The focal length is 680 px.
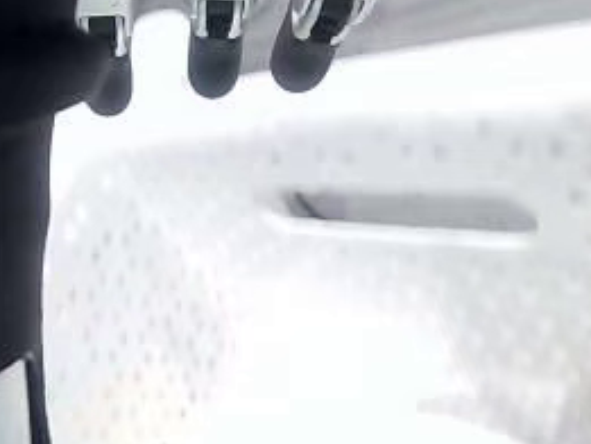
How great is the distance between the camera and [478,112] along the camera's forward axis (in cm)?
21.5

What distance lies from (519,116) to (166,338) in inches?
7.09

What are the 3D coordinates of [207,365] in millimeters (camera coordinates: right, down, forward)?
(-42, 69, 330)

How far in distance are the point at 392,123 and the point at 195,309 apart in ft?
0.464

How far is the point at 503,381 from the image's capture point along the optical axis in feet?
0.931

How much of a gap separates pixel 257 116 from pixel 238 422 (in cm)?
14.8

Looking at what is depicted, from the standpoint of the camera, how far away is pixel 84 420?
11.28 inches

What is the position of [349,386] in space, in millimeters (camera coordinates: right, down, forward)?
(22, 72, 312)

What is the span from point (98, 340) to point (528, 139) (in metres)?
0.185

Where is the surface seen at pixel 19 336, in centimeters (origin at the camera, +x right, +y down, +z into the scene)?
(-2.2, 0.9, 5.2)

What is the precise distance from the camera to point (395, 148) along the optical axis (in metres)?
0.240

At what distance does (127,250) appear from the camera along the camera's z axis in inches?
11.99

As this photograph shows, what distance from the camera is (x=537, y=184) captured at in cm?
21.6

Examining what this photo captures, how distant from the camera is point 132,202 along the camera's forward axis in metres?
0.307

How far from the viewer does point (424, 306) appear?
283 mm

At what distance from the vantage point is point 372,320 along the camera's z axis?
306mm
